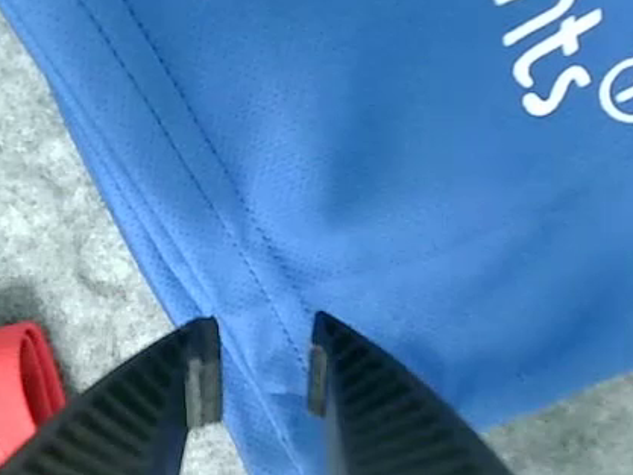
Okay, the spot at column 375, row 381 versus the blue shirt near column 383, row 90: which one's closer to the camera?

the spot at column 375, row 381

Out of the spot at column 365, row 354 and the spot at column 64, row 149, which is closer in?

the spot at column 365, row 354

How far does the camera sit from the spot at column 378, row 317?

15.6 centimetres

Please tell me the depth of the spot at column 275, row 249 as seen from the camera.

14.3 centimetres

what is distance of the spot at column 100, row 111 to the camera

12.7 centimetres

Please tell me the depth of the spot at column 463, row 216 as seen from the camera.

15.1 centimetres

